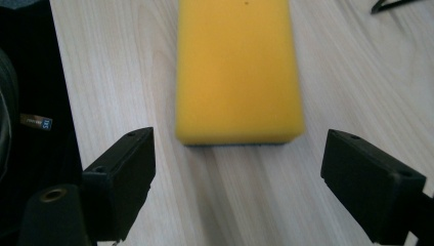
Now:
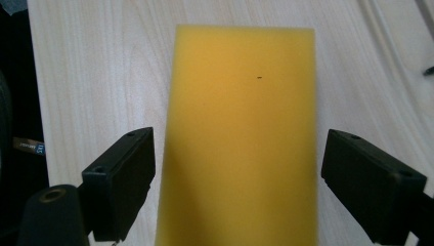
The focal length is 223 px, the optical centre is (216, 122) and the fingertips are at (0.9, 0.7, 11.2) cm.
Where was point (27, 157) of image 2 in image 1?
[34, 132]
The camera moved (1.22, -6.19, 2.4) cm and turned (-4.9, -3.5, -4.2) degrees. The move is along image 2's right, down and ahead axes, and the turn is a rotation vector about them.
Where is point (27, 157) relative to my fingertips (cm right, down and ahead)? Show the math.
Same point in image 1: (34, 132)
Lens distortion: small
Corrected for the turn = (34, 132) rotated by (4.9, 3.5, 4.2) degrees = (56, 101)
Parallax in y = 101 - 157 = -56 px
Pixels from centre = 101 - 122 = -21 px
Depth = (focal length × move down - pixels from centre × move ahead) / parallax = (223 × (-6.19) - (-21) × 2.4) / (-56) = (-1380.37 - (-50.4)) / (-56) = -1329.97 / (-56) = 23.7 cm
Right of the camera ≈ -20.3 cm
Down from the camera ≈ 3.7 cm
Offset = (right, down, depth) - fingertips = (-20.3, 3.7, 23.7) - (0.9, 0.7, 11.2) = (-21.2, 3.0, 12.5) cm
Between the fingers? no
